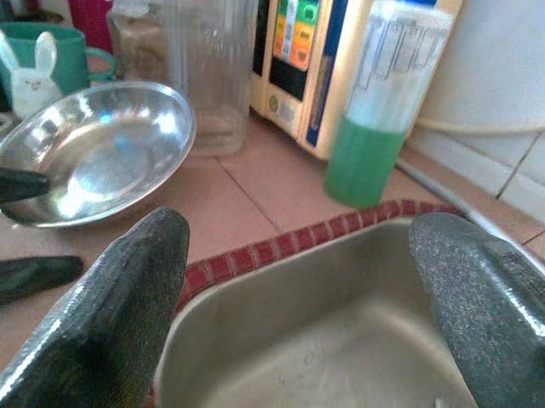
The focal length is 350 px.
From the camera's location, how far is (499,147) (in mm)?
379

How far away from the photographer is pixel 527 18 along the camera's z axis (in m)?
0.335

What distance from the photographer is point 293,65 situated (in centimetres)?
35.7

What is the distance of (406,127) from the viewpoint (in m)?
0.290

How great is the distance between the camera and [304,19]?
328 millimetres

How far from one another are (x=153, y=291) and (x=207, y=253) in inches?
7.58

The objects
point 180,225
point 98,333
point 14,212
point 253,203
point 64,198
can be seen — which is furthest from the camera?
point 253,203

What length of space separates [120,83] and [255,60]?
0.551 ft

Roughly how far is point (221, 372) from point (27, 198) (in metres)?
0.222

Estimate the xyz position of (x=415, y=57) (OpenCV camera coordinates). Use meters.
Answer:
(0.106, -0.105, 0.251)

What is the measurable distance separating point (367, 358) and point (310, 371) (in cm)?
7.2

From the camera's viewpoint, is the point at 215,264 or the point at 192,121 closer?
the point at 215,264

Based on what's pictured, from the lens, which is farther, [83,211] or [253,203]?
[253,203]

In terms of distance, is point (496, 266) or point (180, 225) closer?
point (496, 266)

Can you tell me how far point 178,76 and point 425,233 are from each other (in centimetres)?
30.2

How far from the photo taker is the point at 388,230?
348 mm

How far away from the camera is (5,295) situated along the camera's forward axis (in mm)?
194

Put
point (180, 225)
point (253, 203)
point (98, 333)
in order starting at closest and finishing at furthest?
point (98, 333)
point (180, 225)
point (253, 203)

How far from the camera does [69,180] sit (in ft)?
0.934

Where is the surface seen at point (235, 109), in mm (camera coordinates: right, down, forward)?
(-38, -94, 356)

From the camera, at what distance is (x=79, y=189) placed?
0.915 feet

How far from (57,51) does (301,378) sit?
0.396 m

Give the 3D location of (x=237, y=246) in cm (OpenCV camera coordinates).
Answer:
(-2.7, 3.7, 27.2)
